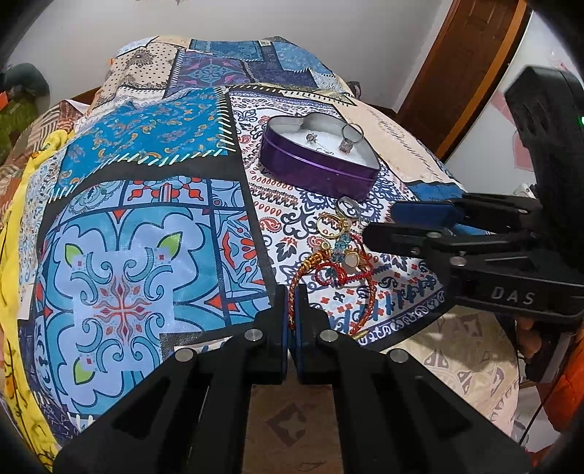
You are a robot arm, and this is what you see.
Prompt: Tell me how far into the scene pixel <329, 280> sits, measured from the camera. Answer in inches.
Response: 5.4

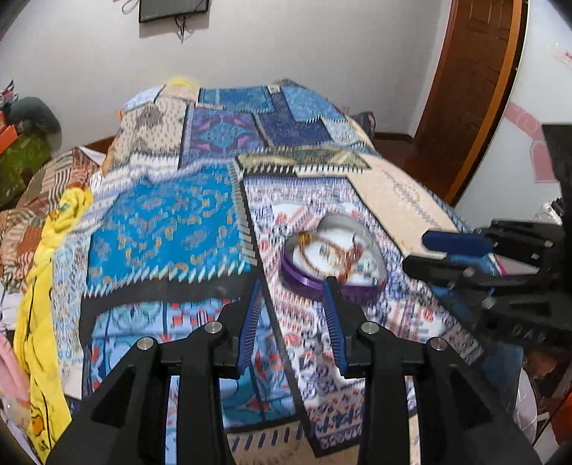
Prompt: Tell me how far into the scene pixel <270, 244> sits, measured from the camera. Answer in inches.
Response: 10.1

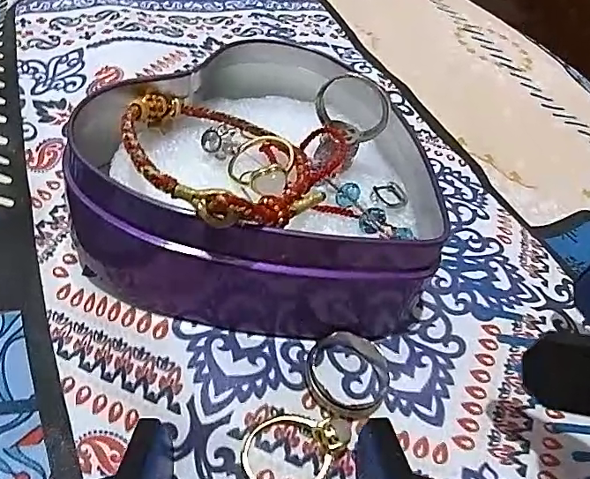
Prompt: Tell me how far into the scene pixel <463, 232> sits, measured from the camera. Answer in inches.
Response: 6.9

